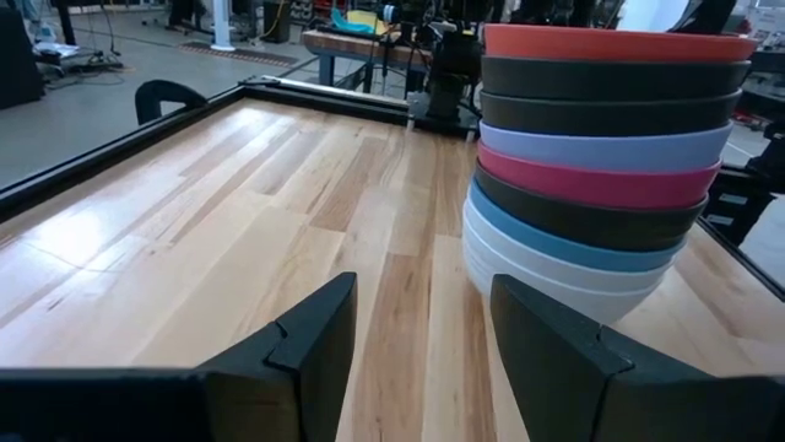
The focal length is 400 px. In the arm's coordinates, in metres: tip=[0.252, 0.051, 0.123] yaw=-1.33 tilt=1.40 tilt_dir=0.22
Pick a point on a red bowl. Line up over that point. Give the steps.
Red bowl: pixel (613, 44)
Where the gripper would land: below the picture
Error right in the picture ≈ 0.083 m
Error up in the picture ≈ 0.115 m
Picture right, in the arm's axes = (cos(yaw), sin(yaw)) = (cos(-1.33), sin(-1.33)) = (0.238, -0.971)
Picture up, in the arm's axes = (-sin(yaw), cos(yaw)) = (0.971, 0.238)
Move = error right × picture right + error up × picture up = 0.083 × (0.238, -0.971) + 0.115 × (0.971, 0.238) = (0.131, -0.053) m
New position = tip + move = (0.252, 0.051) + (0.131, -0.053) = (0.383, -0.002) m
Distance to move = √(0.131² + (-0.053)²) = 0.141 m
Lined up before moving (within 0.02 m)? 0.141 ≥ 0.02, so no
